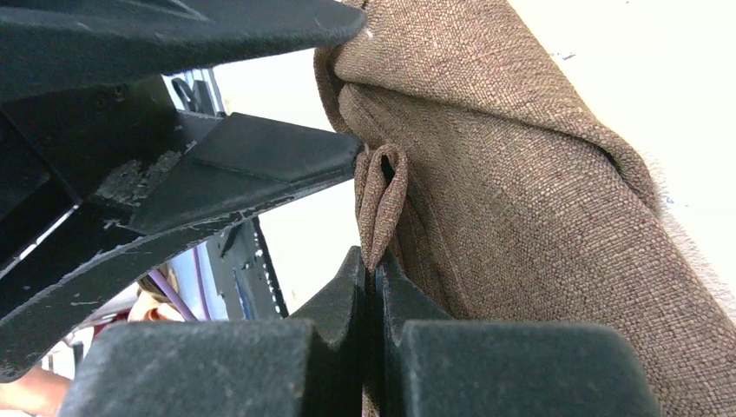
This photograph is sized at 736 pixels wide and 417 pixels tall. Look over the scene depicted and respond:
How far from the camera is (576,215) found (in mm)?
94

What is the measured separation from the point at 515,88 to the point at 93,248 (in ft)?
0.411

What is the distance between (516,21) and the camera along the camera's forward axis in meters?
0.112

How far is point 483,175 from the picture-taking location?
0.113 m

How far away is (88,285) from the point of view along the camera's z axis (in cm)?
10.6

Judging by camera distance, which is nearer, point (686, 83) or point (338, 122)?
point (686, 83)

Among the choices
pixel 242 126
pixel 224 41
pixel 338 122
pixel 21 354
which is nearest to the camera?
pixel 224 41

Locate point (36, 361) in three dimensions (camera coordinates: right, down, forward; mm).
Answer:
(-97, 42, 107)

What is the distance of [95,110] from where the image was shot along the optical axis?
0.381ft

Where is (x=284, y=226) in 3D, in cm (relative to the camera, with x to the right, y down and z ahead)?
(-6.8, 0.8, 28.2)

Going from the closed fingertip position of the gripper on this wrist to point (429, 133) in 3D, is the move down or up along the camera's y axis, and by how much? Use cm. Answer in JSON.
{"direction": "up", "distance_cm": 4.4}

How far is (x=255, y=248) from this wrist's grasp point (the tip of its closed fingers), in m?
0.201

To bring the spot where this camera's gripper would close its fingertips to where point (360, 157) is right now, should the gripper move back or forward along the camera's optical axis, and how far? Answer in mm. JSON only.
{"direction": "back", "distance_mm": 25}

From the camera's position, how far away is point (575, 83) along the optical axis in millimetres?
113

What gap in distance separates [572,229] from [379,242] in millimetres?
54

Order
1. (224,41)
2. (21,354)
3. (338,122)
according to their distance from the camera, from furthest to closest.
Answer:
(338,122) → (21,354) → (224,41)

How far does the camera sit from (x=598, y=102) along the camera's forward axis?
0.108 metres

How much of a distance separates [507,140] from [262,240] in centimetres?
25.2

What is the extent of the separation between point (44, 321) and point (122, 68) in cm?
7.5

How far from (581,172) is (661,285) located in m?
0.031

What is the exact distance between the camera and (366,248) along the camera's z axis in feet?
0.393

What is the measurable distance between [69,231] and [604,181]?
148mm

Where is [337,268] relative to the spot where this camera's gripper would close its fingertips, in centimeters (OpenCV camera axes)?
(-2.1, 1.7, 7.7)

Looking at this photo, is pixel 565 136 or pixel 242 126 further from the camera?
pixel 242 126

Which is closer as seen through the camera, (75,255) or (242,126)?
(75,255)

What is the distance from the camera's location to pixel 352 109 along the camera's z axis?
157 mm

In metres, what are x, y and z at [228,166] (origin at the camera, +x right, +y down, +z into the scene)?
(-0.049, -0.016, 0.125)
